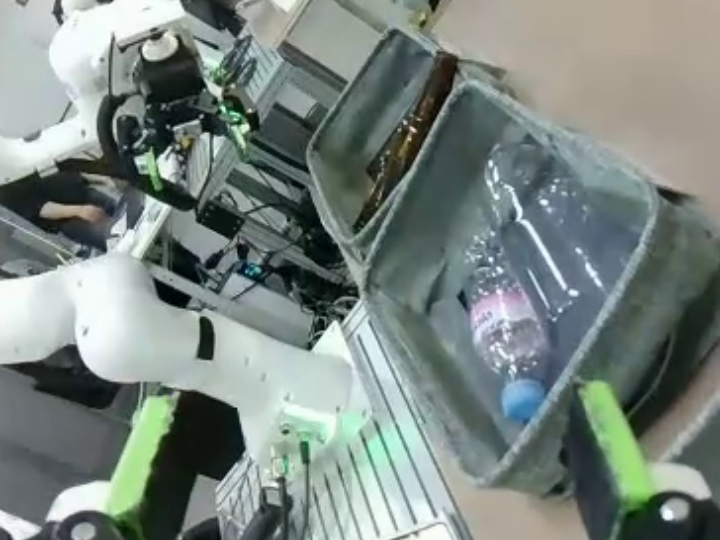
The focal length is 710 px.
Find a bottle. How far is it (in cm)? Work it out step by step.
Pixel: (511, 343)
Opposite edges: (473, 343), (534, 316)
Apparent span = sqrt((534 - 473)^2 + (343 - 316)^2) = 67 px
Actual span ≈ 5.2 cm
Distance = focal length * actual span / apparent span = 710 * 5.2 / 67 = 55.1 cm
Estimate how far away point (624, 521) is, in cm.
9.4
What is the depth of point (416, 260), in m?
0.66
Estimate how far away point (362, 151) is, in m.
0.96
